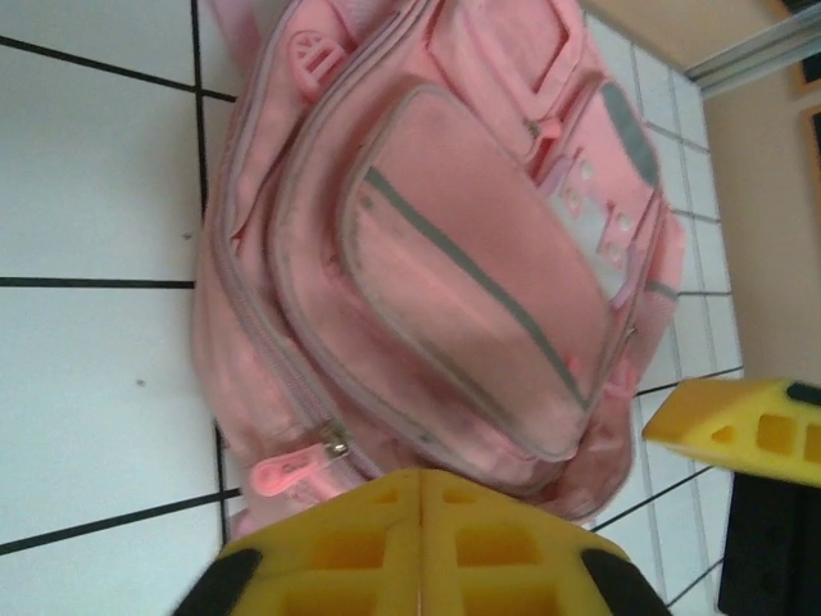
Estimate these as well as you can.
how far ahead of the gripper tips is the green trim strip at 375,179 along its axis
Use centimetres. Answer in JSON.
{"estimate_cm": 18.4}
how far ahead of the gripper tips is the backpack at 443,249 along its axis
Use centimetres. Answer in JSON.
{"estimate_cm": 18.5}
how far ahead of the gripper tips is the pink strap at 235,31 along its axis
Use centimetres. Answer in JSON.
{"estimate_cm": 24.1}
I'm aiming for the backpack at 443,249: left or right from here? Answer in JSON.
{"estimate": "right"}
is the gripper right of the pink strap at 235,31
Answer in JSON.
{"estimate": true}
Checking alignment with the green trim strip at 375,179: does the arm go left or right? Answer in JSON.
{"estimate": "left"}
